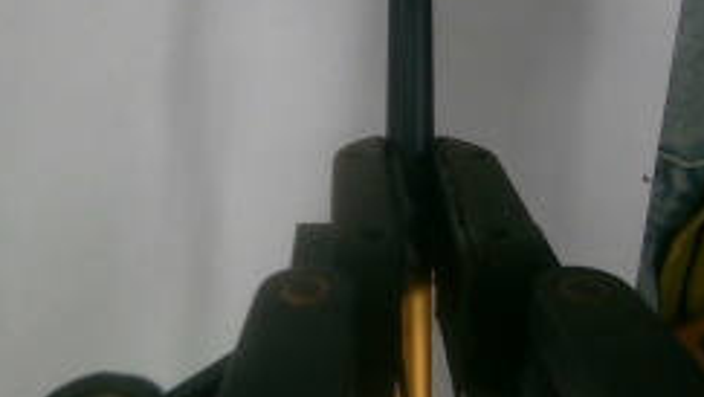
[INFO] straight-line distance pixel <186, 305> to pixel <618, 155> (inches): 5
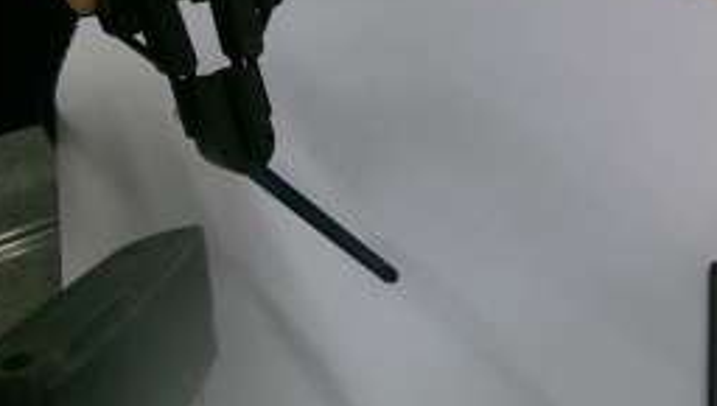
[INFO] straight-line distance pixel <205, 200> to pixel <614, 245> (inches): 8
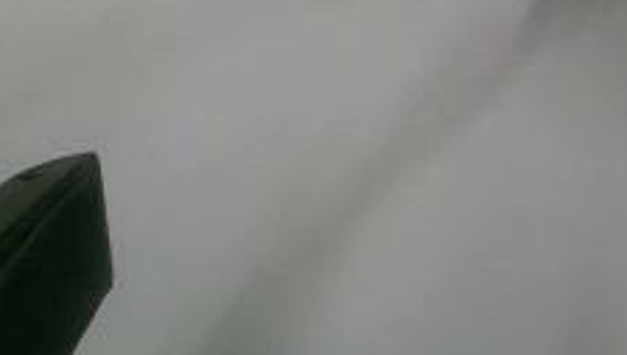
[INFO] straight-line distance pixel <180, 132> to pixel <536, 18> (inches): 6
